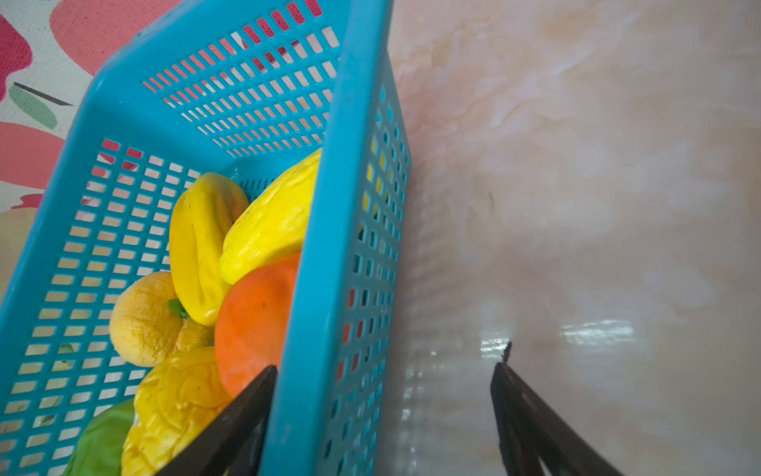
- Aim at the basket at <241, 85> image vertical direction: up
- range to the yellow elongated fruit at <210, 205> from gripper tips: 15.5 centimetres
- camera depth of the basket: 17.0 centimetres
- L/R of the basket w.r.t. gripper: left
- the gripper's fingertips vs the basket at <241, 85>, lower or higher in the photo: lower
